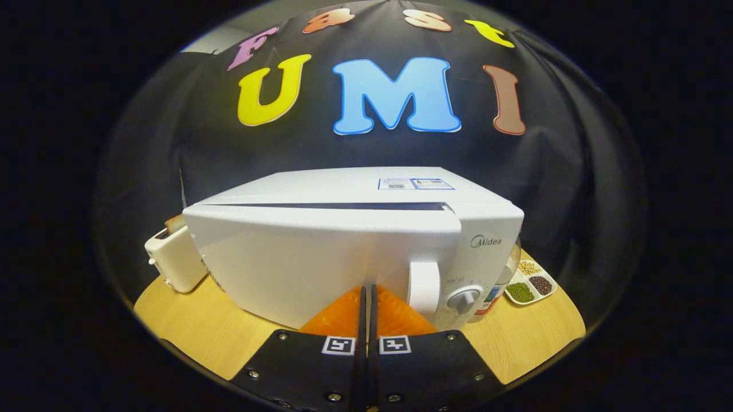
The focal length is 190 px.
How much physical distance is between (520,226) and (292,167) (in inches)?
22.69

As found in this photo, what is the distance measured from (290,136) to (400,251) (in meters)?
0.545

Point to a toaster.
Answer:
[172,260]

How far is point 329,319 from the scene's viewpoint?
0.293 feet

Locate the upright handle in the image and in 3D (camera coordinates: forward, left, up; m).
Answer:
(423, 289), at (0.112, -0.035, -0.058)

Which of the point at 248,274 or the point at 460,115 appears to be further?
the point at 460,115

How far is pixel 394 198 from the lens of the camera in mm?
158

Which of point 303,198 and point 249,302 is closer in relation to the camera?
point 303,198

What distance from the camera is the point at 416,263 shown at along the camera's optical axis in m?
0.127

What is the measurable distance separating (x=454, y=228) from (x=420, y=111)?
443mm

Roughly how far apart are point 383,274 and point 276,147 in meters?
0.567

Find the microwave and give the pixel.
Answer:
(344, 246)

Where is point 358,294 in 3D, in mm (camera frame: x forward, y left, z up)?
(125, 9, -68)

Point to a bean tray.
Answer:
(529, 284)

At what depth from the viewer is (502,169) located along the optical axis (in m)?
0.440

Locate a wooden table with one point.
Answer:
(194, 326)

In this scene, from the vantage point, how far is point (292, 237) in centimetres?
13.1

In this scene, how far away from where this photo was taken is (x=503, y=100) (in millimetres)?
348

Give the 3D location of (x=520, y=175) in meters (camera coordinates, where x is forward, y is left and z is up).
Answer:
(0.434, -0.462, 0.136)

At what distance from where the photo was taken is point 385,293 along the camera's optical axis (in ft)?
0.413

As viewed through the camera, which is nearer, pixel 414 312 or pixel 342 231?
pixel 414 312

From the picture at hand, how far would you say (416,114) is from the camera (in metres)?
0.418
